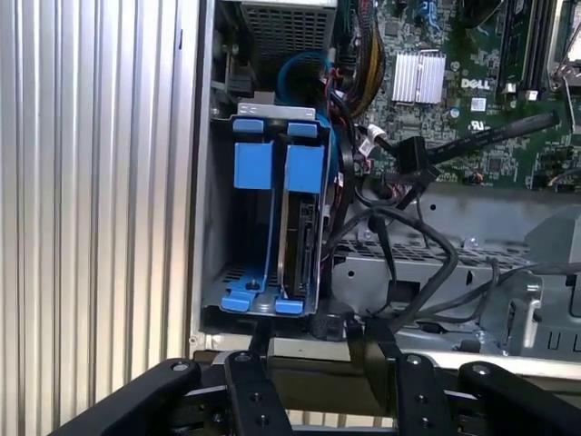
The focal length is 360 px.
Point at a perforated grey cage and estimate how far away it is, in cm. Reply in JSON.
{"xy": [287, 27], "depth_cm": 21.2}
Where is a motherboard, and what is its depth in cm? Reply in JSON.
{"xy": [525, 163], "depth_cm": 33.4}
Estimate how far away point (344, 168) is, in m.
0.24
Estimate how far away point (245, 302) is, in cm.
21.0
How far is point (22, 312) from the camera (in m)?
0.38
